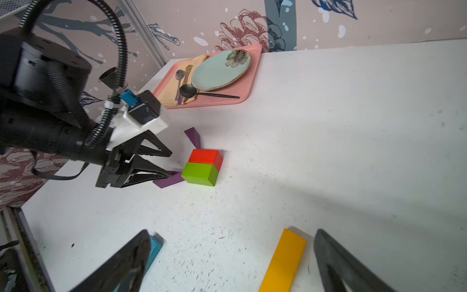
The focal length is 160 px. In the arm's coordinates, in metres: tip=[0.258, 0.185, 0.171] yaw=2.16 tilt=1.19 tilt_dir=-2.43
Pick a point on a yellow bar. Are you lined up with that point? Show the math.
Yellow bar: at (282, 268)
Going straight down, the gripper lands at: (267, 268)
Gap right in the picture: about 0.019 m
Gap up in the picture: about -0.001 m
Picture right, in the arm's axes = (cos(yaw), sin(yaw)) = (cos(2.16), sin(2.16)) = (-0.556, 0.831)
Picture up, in the arm's axes = (-sin(yaw), cos(yaw)) = (-0.831, -0.556)
Move = gap right * picture right + gap up * picture up = 0.019 * (-0.556, 0.831) + (-0.001) * (-0.831, -0.556) = (-0.010, 0.016) m
New position = tip + move = (0.258, 0.185) + (-0.010, 0.016) = (0.248, 0.201) m
Length of the move = sqrt((-0.010)^2 + 0.016^2) = 0.019 m
Lined up (within 0.02 m)? 0.019 < 0.02, so yes
